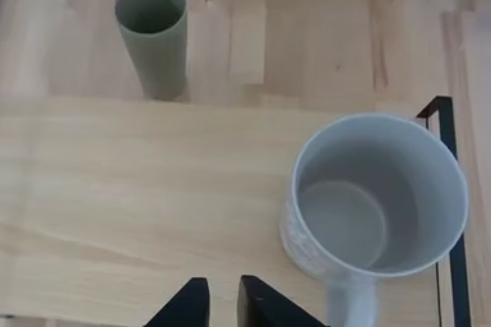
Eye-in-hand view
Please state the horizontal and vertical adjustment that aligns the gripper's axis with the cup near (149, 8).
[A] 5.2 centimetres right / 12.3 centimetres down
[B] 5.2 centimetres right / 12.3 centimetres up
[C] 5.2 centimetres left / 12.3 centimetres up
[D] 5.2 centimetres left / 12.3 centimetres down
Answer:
[C]
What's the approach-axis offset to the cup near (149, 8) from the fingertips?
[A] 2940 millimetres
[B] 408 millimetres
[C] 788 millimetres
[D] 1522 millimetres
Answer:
[B]
